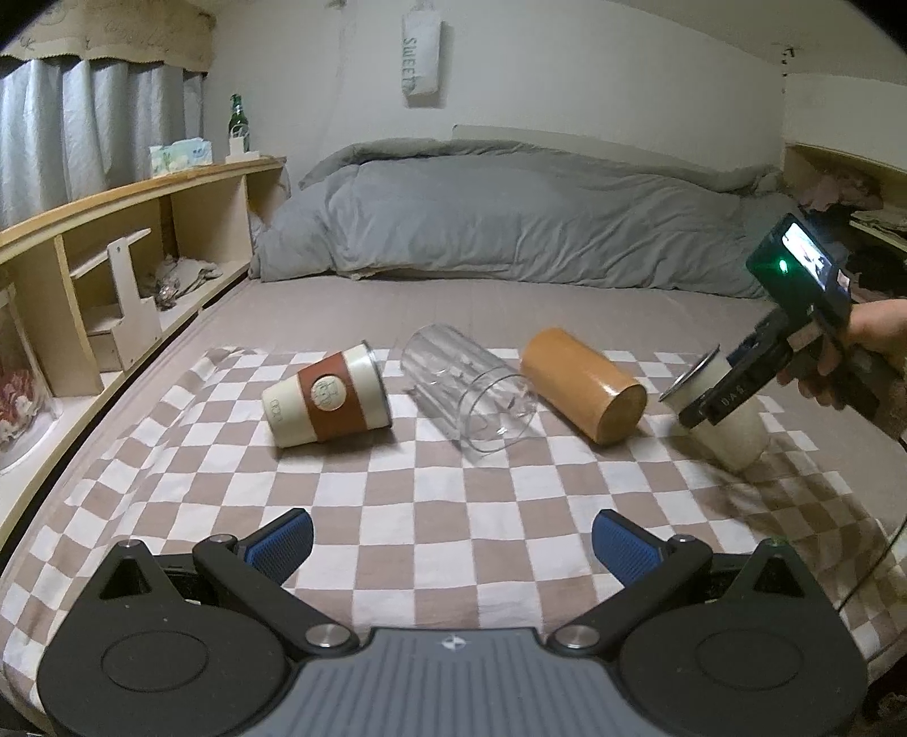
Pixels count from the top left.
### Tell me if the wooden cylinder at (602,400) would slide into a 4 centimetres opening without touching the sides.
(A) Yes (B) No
B

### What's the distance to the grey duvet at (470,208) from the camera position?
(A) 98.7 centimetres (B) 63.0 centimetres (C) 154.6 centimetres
A

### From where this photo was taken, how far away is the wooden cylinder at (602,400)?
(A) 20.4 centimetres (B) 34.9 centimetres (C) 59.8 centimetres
B

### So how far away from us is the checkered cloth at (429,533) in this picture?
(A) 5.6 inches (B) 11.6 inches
B

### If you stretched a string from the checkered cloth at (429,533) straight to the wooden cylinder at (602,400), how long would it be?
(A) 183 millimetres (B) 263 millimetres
A

